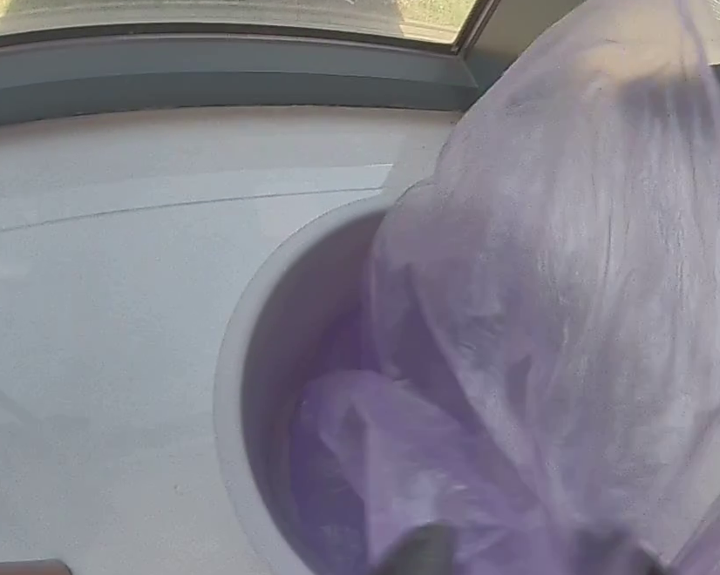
In this image, which is closer: the spot at pixel (205, 361) or the spot at pixel (247, 10)?
The spot at pixel (205, 361) is in front.
Which of the spot at pixel (201, 221) and the spot at pixel (137, 344) is at the greater distance from the camera?
The more distant is the spot at pixel (201, 221).
Camera-to-spot at pixel (304, 43) range? No need to be exact.
It's roughly 543 millimeters from the lens.
